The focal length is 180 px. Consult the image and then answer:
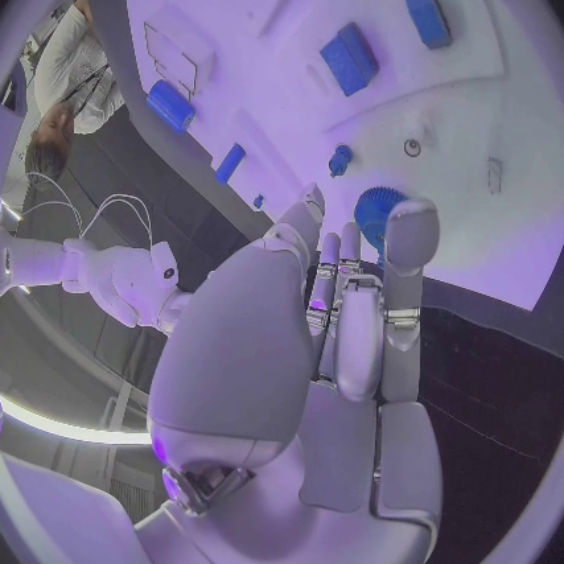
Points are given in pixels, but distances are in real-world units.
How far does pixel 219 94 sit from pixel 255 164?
0.079 metres

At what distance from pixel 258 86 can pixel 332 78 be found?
66 millimetres

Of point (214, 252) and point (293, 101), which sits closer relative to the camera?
point (293, 101)

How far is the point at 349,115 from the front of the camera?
0.086 meters

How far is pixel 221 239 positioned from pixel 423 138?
3.815 ft

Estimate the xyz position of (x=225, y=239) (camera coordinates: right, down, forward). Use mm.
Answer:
(-367, -218, 1114)

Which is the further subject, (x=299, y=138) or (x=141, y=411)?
(x=141, y=411)

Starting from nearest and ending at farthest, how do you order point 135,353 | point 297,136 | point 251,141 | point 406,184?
1. point 406,184
2. point 297,136
3. point 251,141
4. point 135,353

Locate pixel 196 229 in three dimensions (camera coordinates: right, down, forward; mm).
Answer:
(-548, -268, 1050)

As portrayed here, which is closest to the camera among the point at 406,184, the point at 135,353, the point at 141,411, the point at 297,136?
the point at 406,184

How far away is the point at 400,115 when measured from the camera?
6.7 cm

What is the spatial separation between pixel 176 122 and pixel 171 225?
0.992 meters

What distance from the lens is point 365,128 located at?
0.087 m

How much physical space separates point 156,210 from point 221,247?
0.469m

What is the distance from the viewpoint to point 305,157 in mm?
141

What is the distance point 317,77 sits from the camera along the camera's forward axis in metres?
0.077

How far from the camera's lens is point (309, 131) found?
0.380ft

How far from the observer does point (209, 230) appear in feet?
3.569

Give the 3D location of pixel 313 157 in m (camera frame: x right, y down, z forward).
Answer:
(0.027, -0.083, 0.135)

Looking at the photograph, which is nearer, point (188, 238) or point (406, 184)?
point (406, 184)

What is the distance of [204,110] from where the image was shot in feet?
0.563

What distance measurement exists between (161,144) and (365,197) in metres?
0.634

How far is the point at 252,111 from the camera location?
133mm
